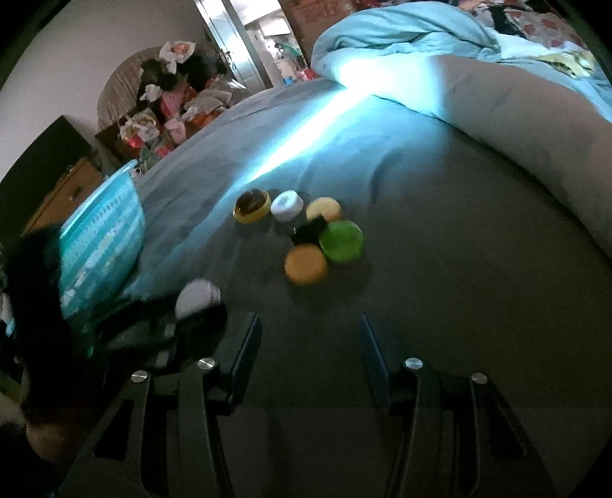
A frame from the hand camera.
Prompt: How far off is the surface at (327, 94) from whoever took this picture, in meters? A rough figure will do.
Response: About 0.55m.

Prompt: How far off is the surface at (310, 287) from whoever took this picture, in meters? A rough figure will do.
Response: About 0.17m.

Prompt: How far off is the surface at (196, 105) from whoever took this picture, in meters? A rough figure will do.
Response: About 1.31m.

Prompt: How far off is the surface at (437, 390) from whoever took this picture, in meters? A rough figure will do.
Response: About 0.06m.

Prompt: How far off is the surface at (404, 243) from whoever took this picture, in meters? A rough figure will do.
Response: About 0.17m.

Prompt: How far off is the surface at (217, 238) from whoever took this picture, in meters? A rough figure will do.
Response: About 0.24m.

